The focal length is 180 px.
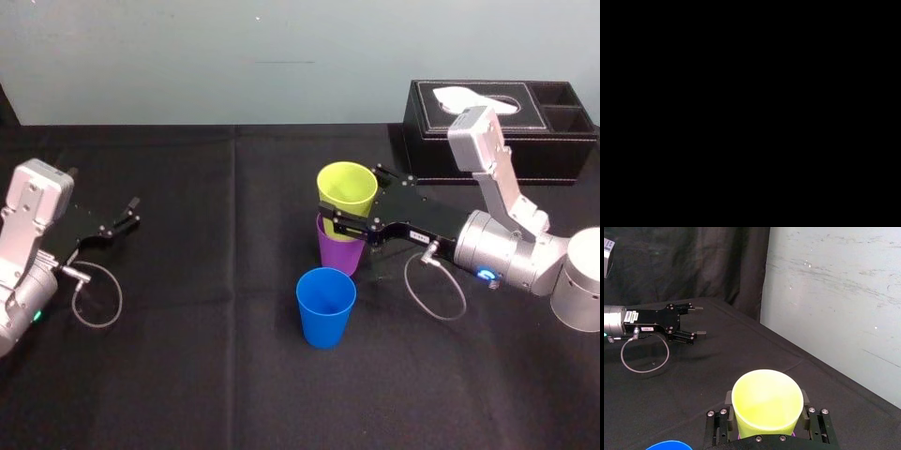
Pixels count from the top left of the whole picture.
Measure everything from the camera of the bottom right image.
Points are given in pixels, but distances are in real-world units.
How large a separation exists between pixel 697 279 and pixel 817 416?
30.49 inches

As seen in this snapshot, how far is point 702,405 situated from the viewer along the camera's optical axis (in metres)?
0.327

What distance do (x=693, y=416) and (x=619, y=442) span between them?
0.343 feet

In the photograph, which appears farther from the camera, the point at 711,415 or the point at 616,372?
the point at 616,372

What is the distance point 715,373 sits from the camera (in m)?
0.402

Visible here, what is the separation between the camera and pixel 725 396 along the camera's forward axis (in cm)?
35.2

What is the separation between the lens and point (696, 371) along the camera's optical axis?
40.3 centimetres

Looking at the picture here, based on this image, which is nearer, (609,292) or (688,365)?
(688,365)

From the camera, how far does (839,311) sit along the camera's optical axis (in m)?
0.683

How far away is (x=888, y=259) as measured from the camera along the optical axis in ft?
1.726

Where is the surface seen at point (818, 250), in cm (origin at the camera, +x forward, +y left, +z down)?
(69.9, -24.5, -34.9)

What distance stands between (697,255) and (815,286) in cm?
49.3

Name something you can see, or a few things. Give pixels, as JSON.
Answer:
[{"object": "yellow-green cup", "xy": [766, 405]}]

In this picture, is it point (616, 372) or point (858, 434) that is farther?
point (616, 372)

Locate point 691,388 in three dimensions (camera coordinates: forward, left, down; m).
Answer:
(0.360, 0.124, 0.094)

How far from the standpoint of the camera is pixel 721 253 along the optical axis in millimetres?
771

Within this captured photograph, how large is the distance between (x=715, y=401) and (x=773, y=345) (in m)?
0.249

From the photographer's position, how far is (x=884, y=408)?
1.157 feet
